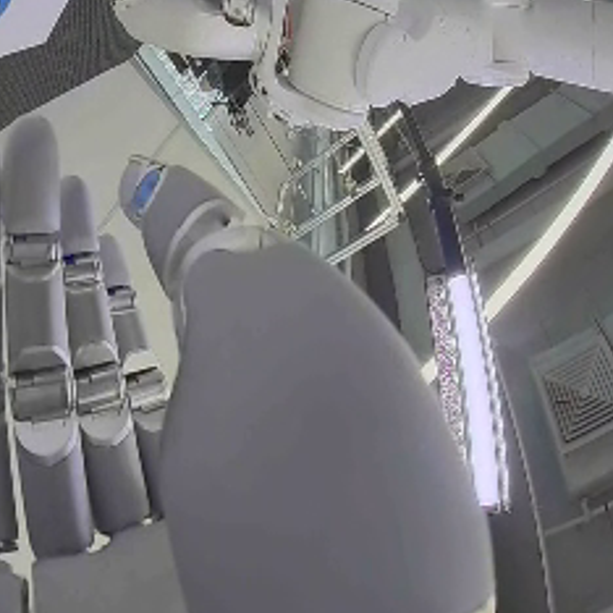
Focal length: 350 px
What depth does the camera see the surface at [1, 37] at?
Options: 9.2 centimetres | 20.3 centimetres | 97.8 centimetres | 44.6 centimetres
20.3 centimetres
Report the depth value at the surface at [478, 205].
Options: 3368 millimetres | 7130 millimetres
3368 millimetres
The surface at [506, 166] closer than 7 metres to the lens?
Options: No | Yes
Yes
